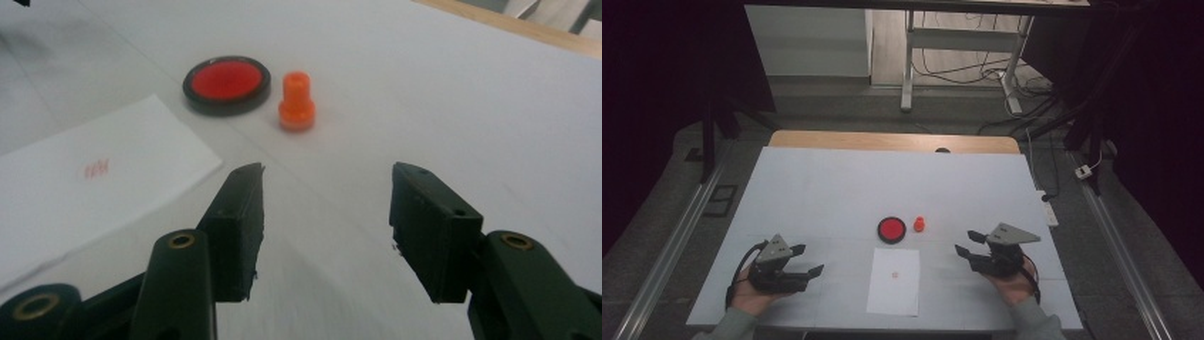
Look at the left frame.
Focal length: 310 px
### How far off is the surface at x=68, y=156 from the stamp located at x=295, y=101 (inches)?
6.2

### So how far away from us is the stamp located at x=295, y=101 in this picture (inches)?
8.4

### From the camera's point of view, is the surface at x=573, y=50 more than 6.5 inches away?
Yes

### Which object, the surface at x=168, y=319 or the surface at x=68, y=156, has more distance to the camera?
surface at x=68, y=156

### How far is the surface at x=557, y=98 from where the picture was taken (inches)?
9.6

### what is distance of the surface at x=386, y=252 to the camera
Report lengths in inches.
6.2

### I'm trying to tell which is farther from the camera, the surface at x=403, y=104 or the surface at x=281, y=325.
surface at x=403, y=104

